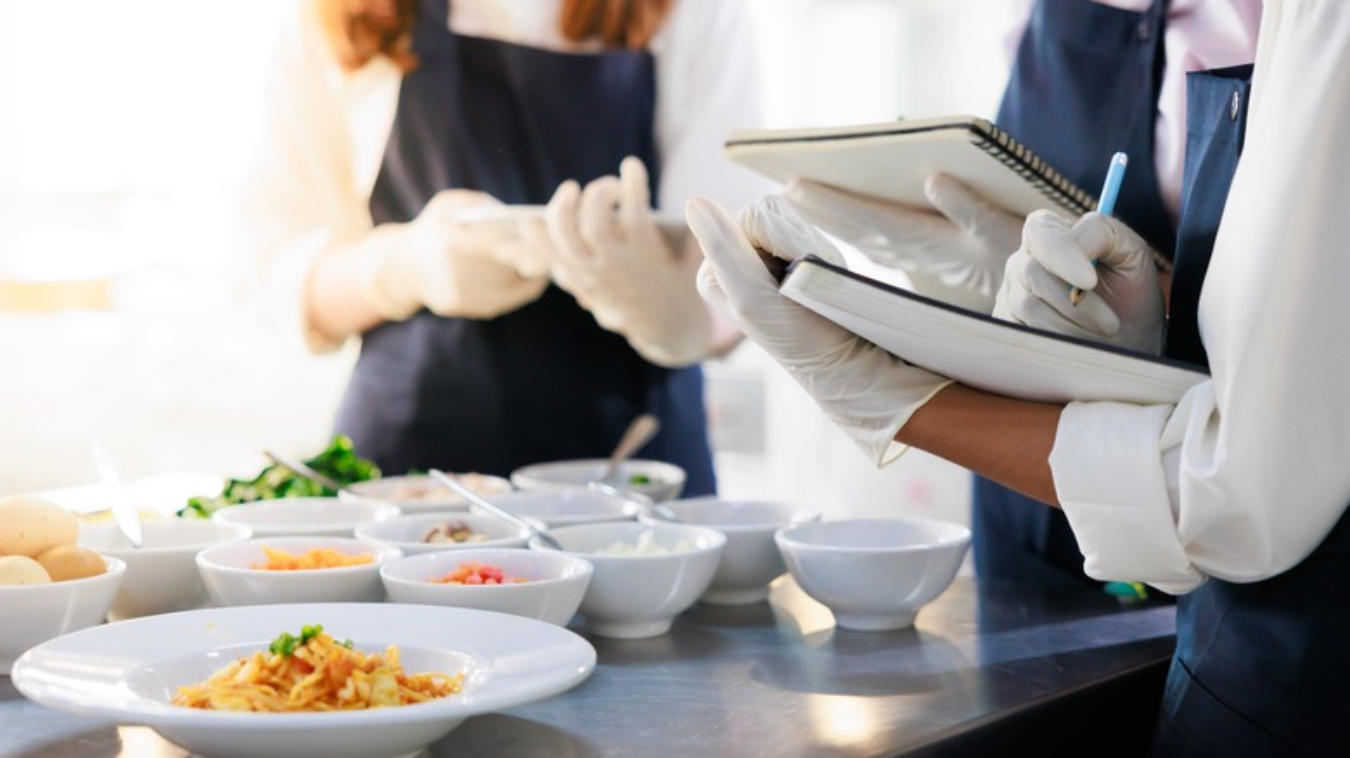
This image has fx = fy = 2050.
Prompt: So how far away from us is the white latex glove seen at (800, 331) in this picture? I need it in inches. A rough figure will do. Digits only.
Response: 45

Prompt: Give me the range from the camera to the white shirt cuff seen at (1120, 495). I need it in inches. A rough figure will do. Digits only.
Response: 41

Prompt: Would you say the pasta on plate sits under 60 inches away from the camera? (Y/N)
Response: Y

Prompt: please estimate depth for the spiral notebook seen at (983, 343)
I need it in inches. A rough figure will do. Digits only.
Response: 42

Prompt: Tell me the distance between the white latex glove seen at (800, 331) and the spiral notebook seen at (983, 343). I need it in inches. A rough figure will do. Digits only.
Response: 4

Prompt: Is the distance from the camera to the bowl of shredded carrot seen at (295, 570) smaller than the distance from the camera to pixel (1053, 42)? (Y/N)
Response: Y

